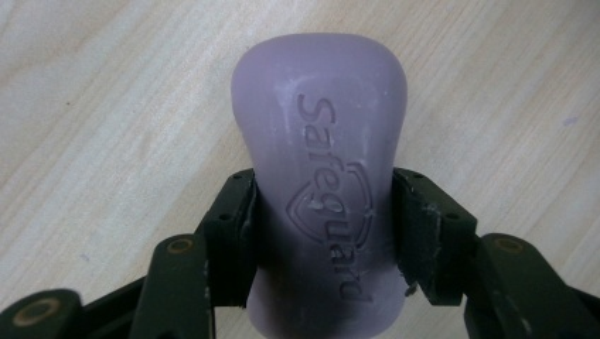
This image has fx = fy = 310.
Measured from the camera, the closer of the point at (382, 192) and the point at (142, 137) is the point at (382, 192).
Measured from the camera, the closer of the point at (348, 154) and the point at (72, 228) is the point at (348, 154).
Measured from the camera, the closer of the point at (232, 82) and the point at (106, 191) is the point at (232, 82).
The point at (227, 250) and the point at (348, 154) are 0.034m apart.
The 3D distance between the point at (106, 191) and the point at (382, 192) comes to 0.094m.
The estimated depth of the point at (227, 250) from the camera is 0.067m.
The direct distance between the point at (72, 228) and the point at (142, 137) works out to 0.041m.
